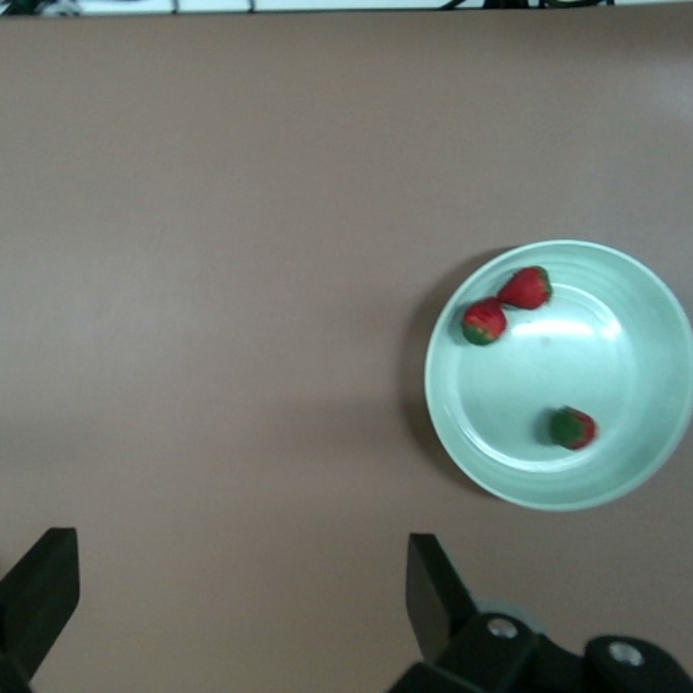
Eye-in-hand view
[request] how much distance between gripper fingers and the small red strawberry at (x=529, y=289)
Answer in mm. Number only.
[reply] 322
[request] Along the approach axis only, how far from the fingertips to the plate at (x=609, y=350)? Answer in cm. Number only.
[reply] 26.8
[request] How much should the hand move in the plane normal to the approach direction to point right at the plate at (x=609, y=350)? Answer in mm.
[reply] 264 right / 41 up
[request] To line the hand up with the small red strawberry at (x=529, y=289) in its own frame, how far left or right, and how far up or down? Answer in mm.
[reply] 190 right / 87 up
